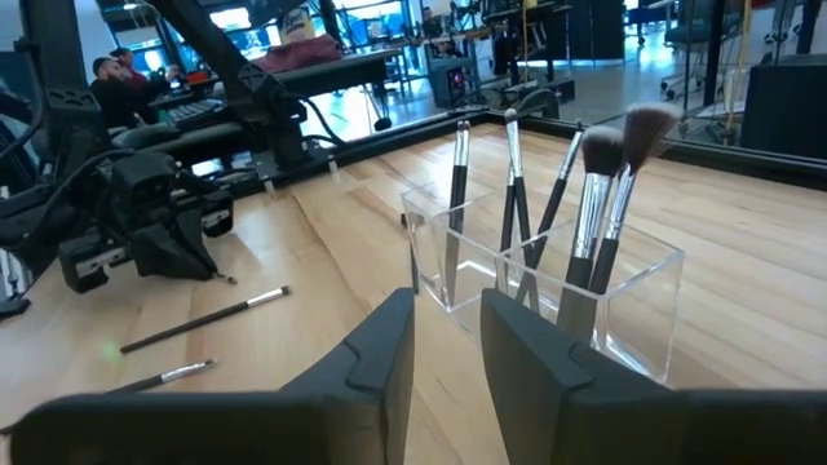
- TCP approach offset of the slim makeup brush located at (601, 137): 12.7 centimetres
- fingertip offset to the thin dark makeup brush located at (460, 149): 2.9 centimetres right, 0.4 centimetres up and 23.4 centimetres forward
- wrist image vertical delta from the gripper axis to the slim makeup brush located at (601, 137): 2.7 centimetres up
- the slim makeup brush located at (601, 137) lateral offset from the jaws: 9.0 centimetres right
